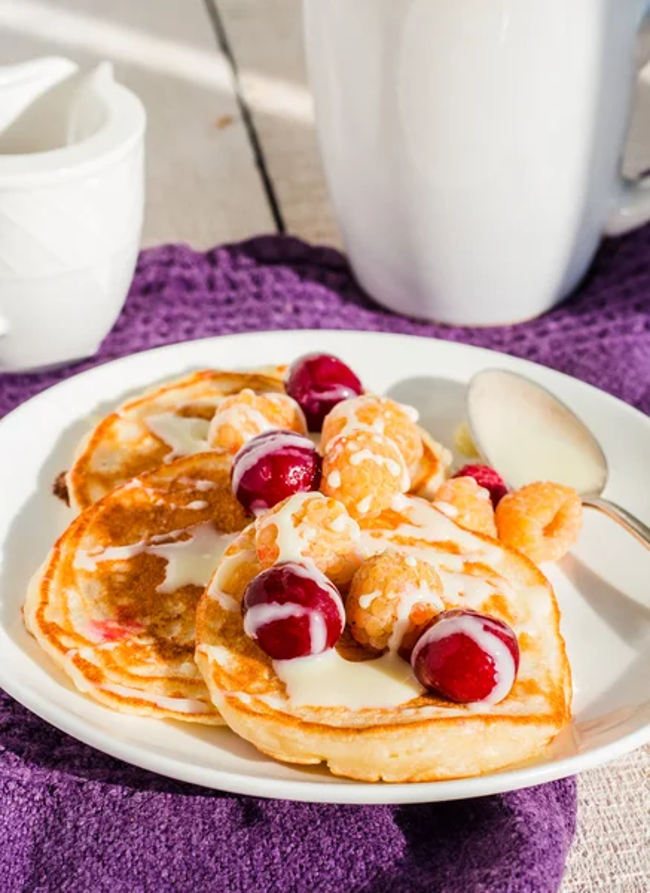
Operator: Which is nearer in depth, the spot at (252, 317) or the spot at (45, 581)?
Robot: the spot at (45, 581)
Operator: Calculate the distance from the glazed cherry at (467, 657) to the round pancake at (423, 715).
Robot: 1.5 cm
Operator: distance camera the round pancake at (423, 715)
Robot: 34.8 cm
Operator: Compared with the spot at (100, 466), is the glazed cherry at (467, 657) closer to the camera?
Robot: yes
